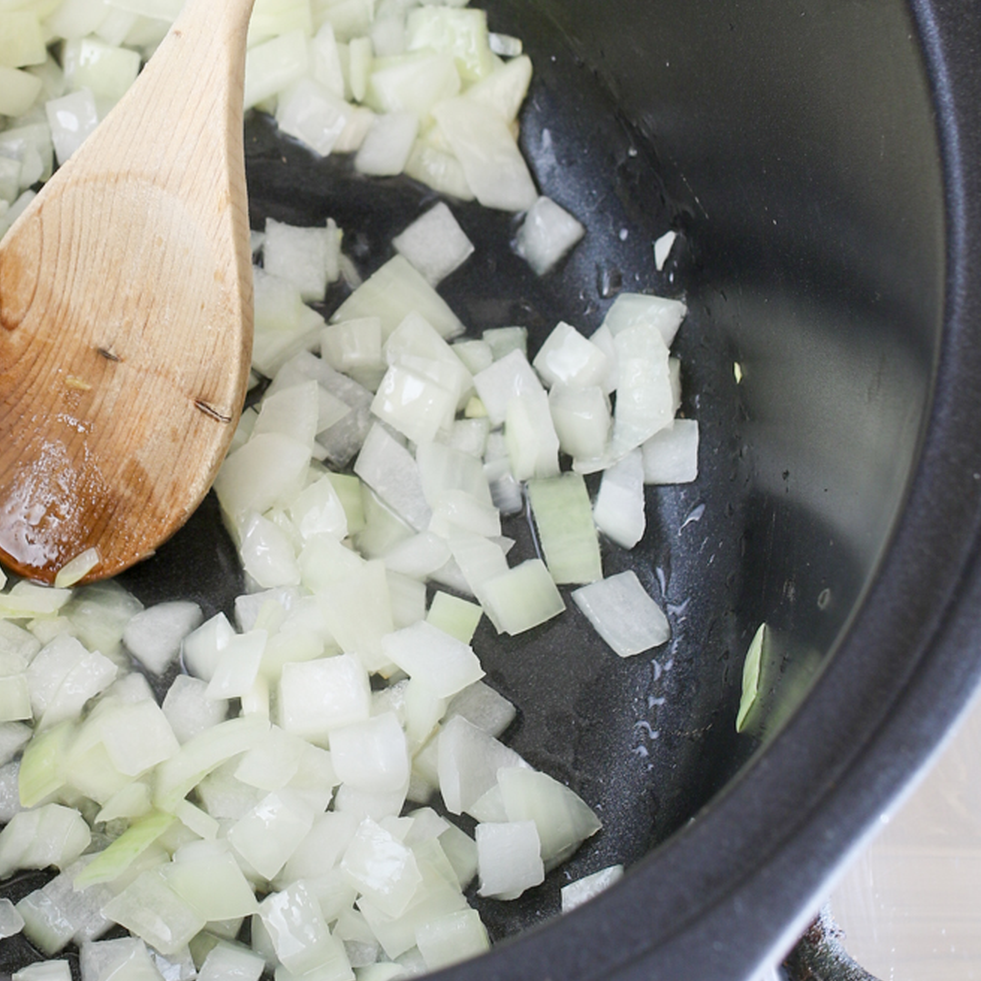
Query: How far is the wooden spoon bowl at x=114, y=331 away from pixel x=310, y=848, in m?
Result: 0.09 meters
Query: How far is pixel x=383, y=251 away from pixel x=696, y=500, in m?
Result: 0.07 meters
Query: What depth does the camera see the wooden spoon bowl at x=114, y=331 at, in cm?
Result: 38 centimeters
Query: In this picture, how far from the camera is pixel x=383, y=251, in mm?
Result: 428 millimeters
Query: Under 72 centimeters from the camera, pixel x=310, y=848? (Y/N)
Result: Y
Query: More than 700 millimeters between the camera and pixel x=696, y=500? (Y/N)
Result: N
